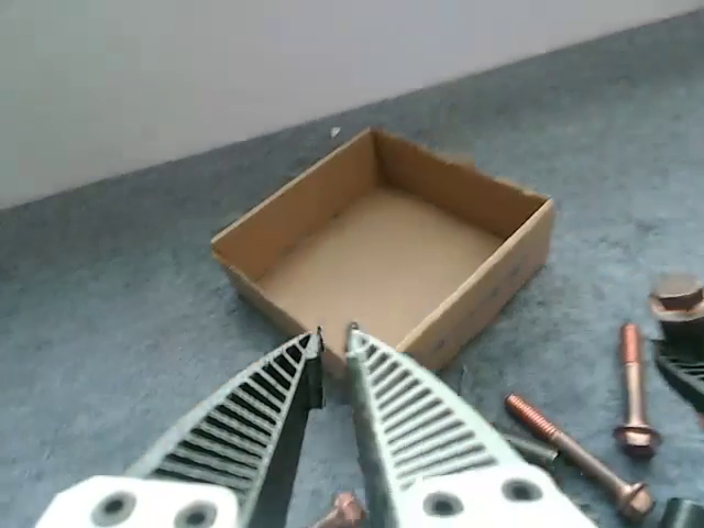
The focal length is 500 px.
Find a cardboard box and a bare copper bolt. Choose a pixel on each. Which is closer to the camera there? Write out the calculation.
Cardboard box: at (392, 237), depth ≈ 36.3 cm
Bare copper bolt: at (634, 501), depth ≈ 21.3 cm
Depths: 21.3 < 36.3
Closer to the camera: bare copper bolt
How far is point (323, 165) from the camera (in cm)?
35.1
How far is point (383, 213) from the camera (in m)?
0.38
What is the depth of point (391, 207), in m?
0.39
